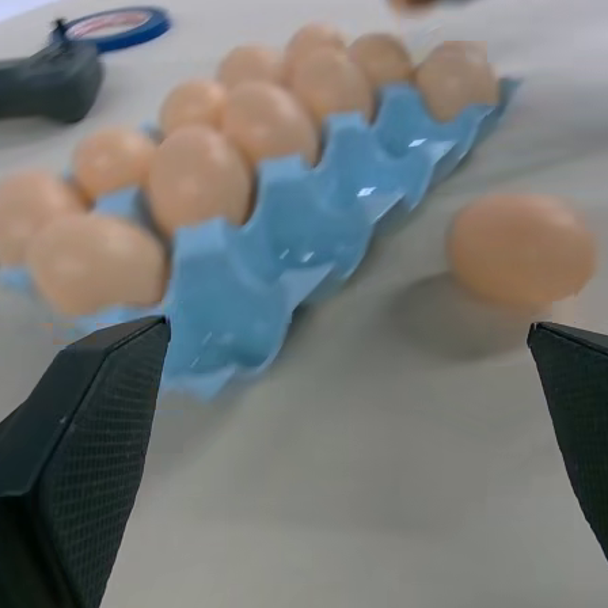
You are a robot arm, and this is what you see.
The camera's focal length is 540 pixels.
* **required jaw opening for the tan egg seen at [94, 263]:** 4.5cm.
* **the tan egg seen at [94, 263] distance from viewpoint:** 17.4cm.
